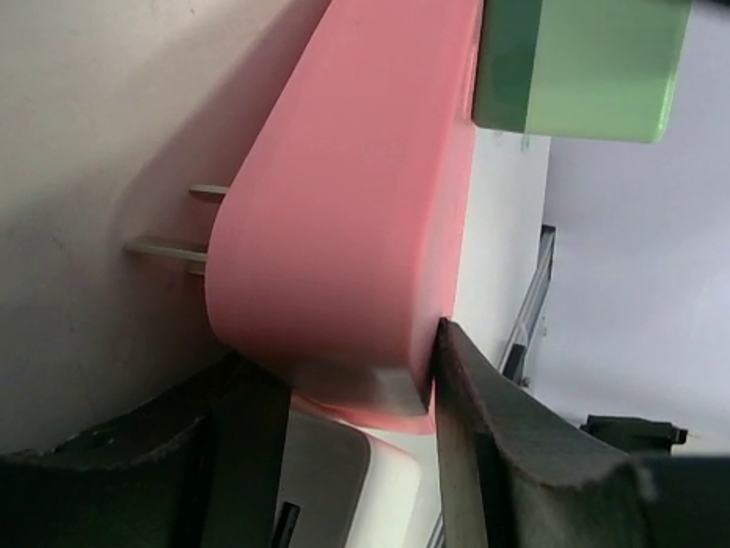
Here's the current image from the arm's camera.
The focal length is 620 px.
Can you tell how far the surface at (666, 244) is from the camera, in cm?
about 65 cm

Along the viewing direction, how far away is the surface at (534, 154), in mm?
about 472 mm

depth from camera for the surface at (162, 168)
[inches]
about 4 in

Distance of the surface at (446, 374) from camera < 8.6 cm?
no

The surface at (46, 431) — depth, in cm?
about 10 cm

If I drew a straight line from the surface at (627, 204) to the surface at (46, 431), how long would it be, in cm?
about 65 cm

